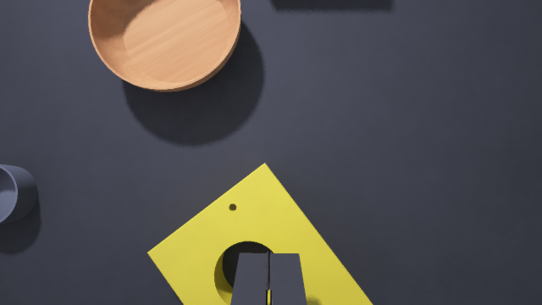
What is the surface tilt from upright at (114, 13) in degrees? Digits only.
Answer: 36
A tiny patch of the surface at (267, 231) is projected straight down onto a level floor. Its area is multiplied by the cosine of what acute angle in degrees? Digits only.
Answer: 0
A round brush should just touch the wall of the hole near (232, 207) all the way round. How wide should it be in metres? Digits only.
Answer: 0.004
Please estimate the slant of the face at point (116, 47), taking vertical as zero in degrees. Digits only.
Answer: 38
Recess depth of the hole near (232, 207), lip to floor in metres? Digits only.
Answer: 0.006
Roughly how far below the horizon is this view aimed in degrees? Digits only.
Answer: 85
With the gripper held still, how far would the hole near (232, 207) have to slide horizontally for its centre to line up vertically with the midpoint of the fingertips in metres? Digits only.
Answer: 0.032
